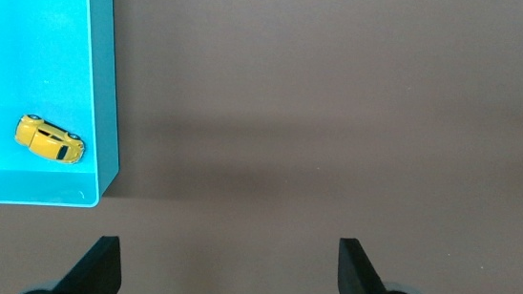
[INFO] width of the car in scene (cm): 5.0
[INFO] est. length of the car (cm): 10.4
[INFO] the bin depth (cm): 51.3
